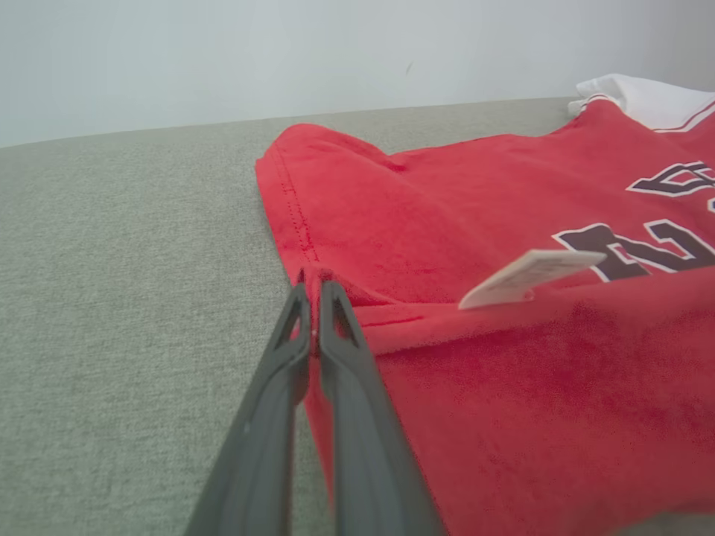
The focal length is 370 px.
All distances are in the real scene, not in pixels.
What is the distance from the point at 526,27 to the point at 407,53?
179 millimetres

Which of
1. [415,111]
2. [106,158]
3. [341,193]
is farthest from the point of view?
[415,111]

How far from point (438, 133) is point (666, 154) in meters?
0.16

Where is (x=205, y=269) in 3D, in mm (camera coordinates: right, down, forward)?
(-76, 1, 174)

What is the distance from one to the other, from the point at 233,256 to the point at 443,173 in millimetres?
155

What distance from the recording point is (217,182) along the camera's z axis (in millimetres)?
236

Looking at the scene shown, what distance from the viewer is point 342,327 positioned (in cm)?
9.3

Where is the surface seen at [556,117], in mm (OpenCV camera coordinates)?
(175, -133, 344)

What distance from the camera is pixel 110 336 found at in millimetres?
142

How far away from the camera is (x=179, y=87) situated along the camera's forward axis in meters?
0.48

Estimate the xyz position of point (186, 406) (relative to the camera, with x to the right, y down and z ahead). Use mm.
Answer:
(-64, 52, 126)

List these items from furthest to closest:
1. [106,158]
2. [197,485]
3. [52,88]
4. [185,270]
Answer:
[52,88] > [106,158] > [185,270] > [197,485]

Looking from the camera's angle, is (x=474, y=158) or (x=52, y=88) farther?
(x=52, y=88)

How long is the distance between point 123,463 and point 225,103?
513 mm

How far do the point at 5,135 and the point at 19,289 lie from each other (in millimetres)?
467

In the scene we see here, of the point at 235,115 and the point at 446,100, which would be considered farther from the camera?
the point at 446,100

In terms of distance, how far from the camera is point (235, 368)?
0.453ft

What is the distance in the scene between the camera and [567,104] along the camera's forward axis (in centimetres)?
37.0

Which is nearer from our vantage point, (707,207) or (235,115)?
(707,207)

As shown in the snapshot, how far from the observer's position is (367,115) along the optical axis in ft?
1.12

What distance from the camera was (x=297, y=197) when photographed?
0.679ft

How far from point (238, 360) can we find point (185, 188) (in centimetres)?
14.4

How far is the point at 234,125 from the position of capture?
0.32 meters
